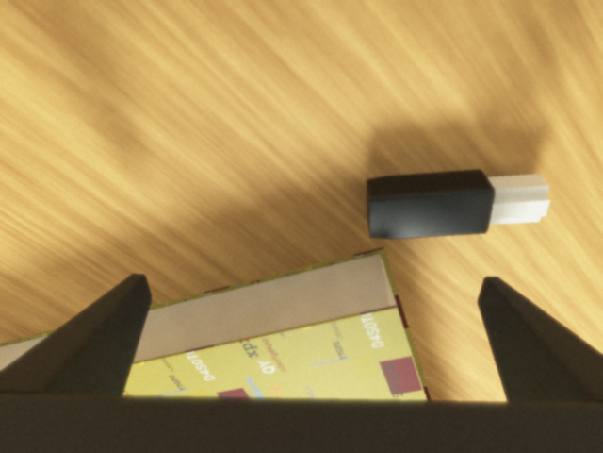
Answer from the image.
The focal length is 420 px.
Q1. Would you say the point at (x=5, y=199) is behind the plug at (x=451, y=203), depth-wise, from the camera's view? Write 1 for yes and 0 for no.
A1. 1

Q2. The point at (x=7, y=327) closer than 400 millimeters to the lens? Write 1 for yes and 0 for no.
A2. 1

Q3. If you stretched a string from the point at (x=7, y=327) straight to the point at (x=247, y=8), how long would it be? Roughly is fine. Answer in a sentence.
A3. The distance of the point at (x=7, y=327) from the point at (x=247, y=8) is about 156 millimeters.

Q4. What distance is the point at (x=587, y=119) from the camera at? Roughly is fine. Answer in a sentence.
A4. From where the picture was taken, the point at (x=587, y=119) is about 112 millimeters away.

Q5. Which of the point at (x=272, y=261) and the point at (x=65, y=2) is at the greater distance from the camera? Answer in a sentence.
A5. Of the point at (x=272, y=261) and the point at (x=65, y=2), the one farther from the camera is the point at (x=272, y=261).

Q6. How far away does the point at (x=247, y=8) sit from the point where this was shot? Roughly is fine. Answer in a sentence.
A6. The distance from the camera to the point at (x=247, y=8) comes out to 100 millimeters.

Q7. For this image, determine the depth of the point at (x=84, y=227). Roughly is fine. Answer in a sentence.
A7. The point at (x=84, y=227) appears at a camera distance of 139 millimeters.

